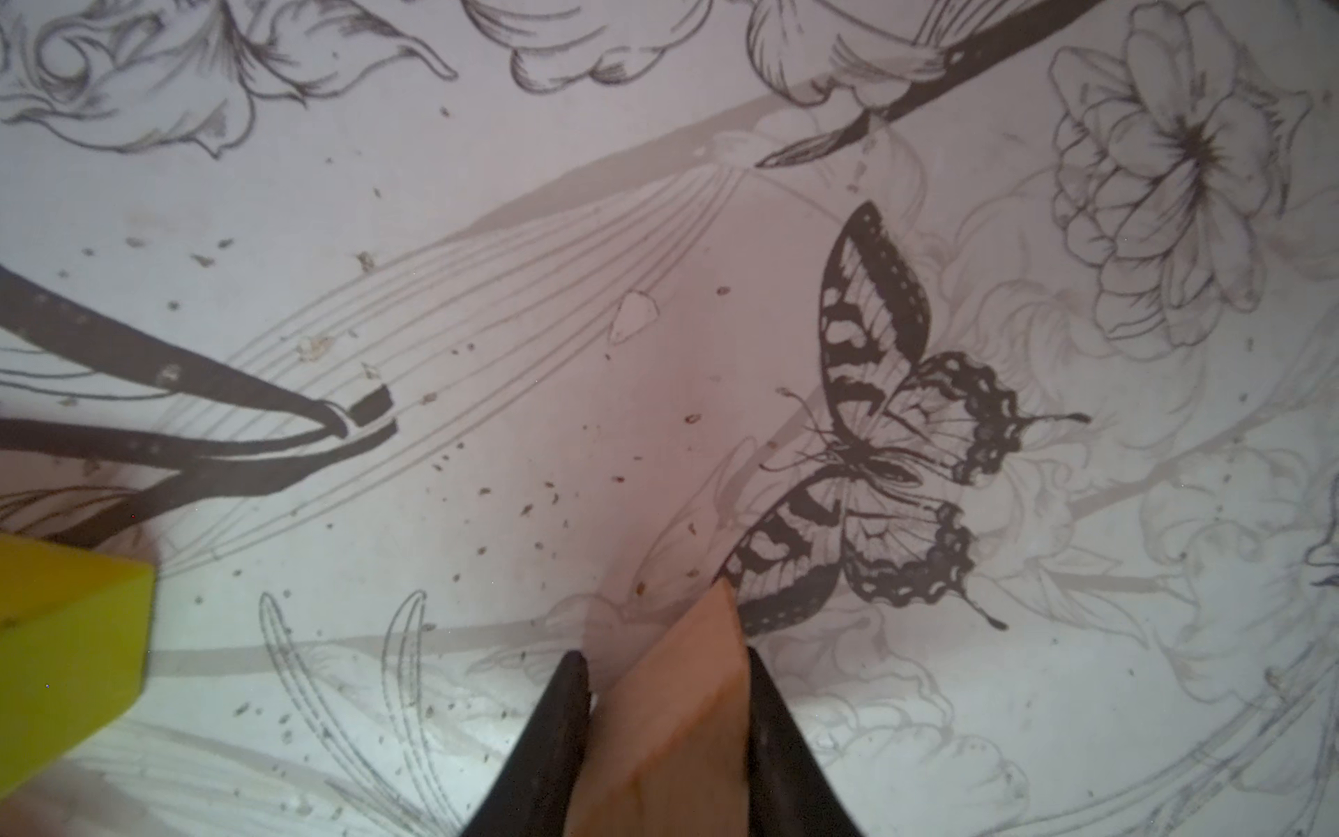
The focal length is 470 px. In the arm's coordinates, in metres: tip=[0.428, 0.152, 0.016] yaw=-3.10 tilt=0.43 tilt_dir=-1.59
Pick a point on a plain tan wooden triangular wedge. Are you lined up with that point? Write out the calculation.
Plain tan wooden triangular wedge: at (674, 724)
Spot straight below the gripper: (659, 679)
Error right in the picture ≈ 0.002 m
Error up in the picture ≈ 0.006 m (as if seen from straight overhead; perspective puts the point's pixel below the landing spot)
Picture right, in the arm's axes = (cos(yaw), sin(yaw)) = (cos(-3.10), sin(-3.10)) = (-0.999, -0.042)
Picture up, in the arm's axes = (-sin(yaw), cos(yaw)) = (0.042, -0.999)
Move = error right × picture right + error up × picture up = 0.002 × (-0.999, -0.042) + 0.006 × (0.042, -0.999) = (-0.002, -0.006) m
New position = tip + move = (0.428, 0.152) + (-0.002, -0.006) = (0.426, 0.146) m
Distance to move = √((-0.002)² + (-0.006)²) = 0.006 m
Lined up (within 0.02 m)? 0.006 < 0.02, so yes
